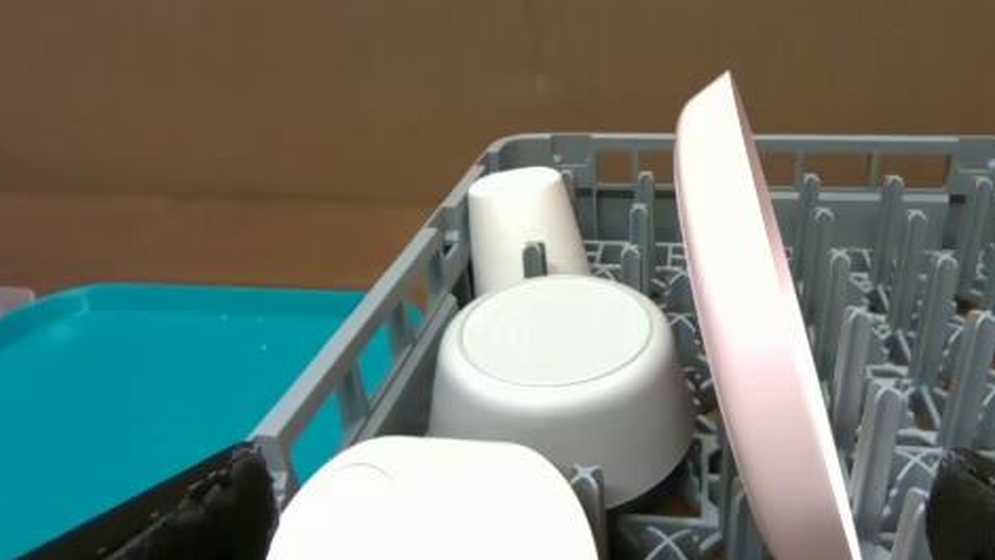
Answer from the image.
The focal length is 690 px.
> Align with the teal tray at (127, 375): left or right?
Left
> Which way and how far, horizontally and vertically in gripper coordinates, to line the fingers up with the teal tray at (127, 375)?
Left by 11.7 in / down by 7.4 in
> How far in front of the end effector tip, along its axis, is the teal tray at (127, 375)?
10.9 in
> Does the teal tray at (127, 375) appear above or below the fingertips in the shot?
Above
